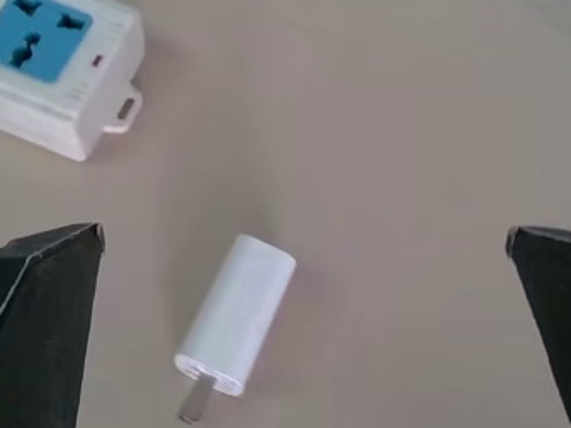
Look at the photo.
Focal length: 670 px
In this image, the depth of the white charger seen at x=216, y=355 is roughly 21 cm.
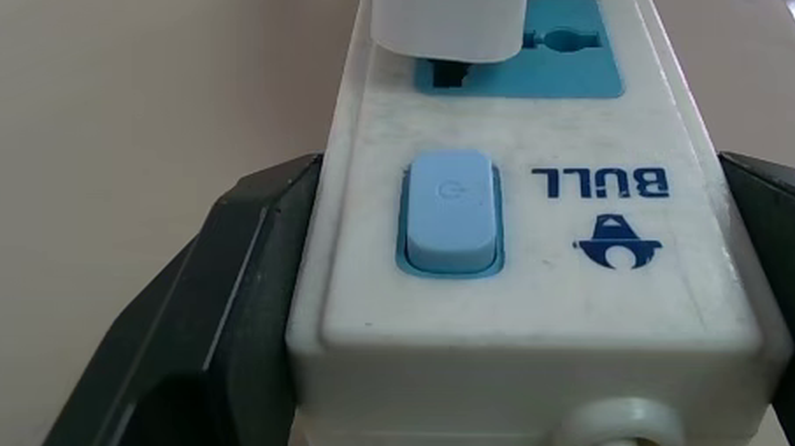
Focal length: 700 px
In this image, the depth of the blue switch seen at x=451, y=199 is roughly 9 cm.
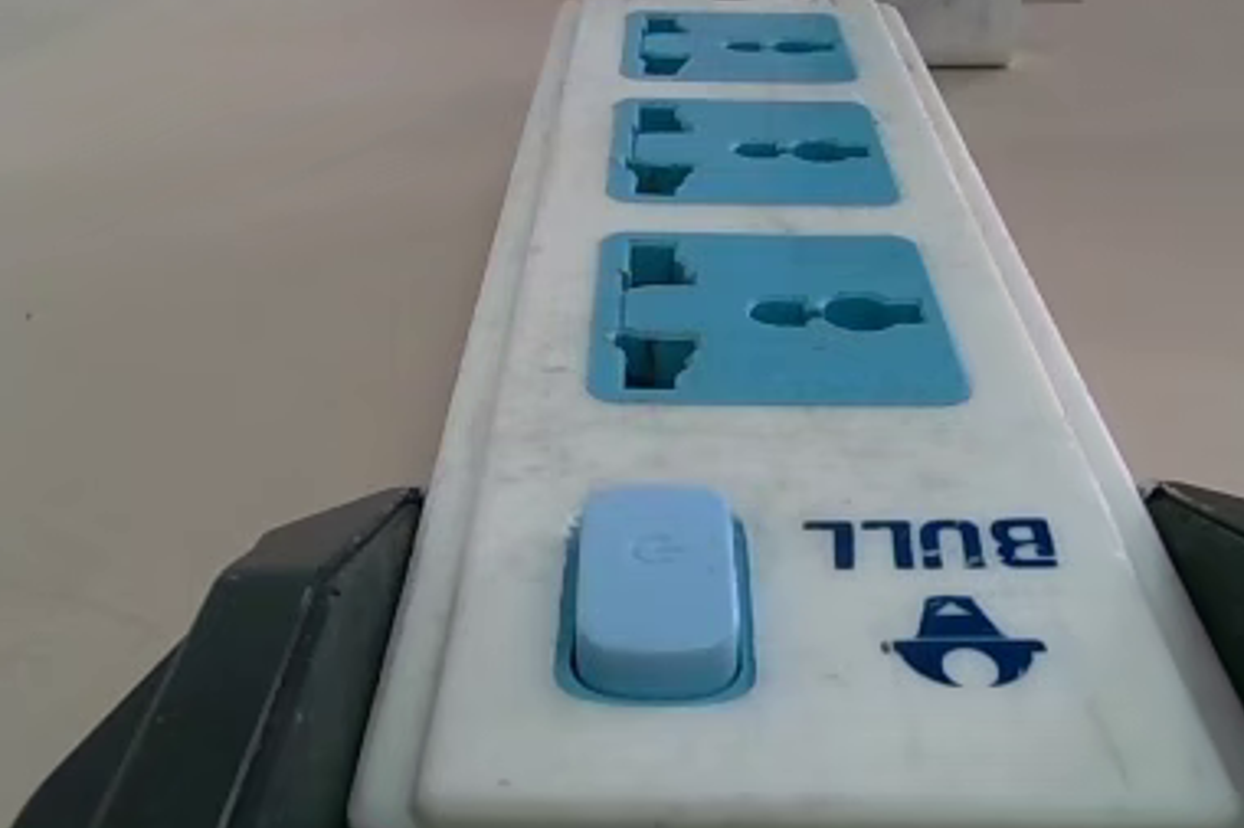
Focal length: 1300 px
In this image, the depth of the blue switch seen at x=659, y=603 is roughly 8 cm.
